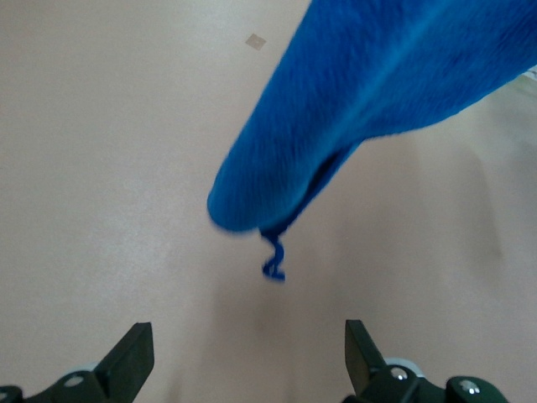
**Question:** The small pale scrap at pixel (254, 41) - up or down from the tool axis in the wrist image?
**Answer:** To point right at the small pale scrap at pixel (254, 41), the image-frame shift for the gripper is up.

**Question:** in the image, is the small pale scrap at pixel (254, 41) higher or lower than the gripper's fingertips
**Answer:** The small pale scrap at pixel (254, 41) is higher in the image.

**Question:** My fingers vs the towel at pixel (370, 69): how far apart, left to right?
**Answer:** The TCP must translate sideways to align with the towel, by 1.7 in to the right.

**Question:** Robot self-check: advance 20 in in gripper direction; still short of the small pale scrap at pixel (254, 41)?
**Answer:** no

